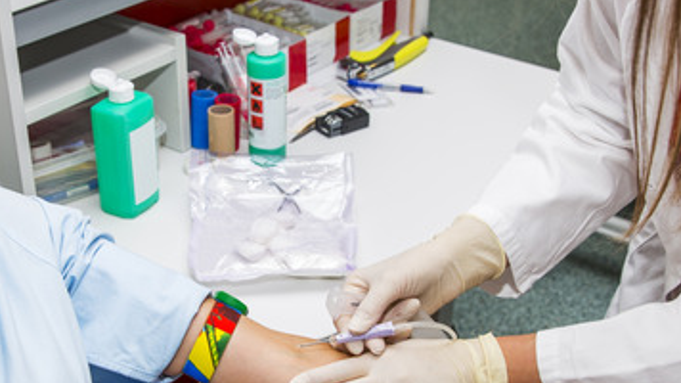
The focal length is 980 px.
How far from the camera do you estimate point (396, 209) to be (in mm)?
1471

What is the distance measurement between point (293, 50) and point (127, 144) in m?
0.48

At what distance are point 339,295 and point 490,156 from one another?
1.69 feet

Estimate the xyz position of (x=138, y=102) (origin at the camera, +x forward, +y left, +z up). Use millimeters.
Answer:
(1422, 295, 130)

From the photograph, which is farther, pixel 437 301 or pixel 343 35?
pixel 343 35

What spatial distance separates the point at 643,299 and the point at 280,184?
1.79 ft

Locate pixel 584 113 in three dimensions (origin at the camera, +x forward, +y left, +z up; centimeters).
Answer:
(130, -31, 10)

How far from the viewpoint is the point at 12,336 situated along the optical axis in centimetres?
98

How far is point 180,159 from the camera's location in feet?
5.31

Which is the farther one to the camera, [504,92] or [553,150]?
[504,92]

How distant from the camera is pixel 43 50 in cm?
154

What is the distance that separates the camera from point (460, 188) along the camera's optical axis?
1518mm

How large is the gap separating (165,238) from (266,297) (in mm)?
203

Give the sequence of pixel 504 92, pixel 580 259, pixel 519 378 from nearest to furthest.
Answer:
pixel 519 378, pixel 504 92, pixel 580 259

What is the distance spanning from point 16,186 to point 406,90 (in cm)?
74

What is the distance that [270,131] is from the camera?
158 centimetres

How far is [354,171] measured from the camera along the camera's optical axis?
61.5 inches

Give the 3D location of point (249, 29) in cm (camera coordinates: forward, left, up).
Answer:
(175, 16, 29)

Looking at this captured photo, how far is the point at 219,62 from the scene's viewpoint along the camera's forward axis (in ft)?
5.56

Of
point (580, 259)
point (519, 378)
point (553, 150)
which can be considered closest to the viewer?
point (519, 378)

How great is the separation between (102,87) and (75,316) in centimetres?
46

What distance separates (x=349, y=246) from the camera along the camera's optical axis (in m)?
1.36

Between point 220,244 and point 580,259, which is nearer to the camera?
point 220,244
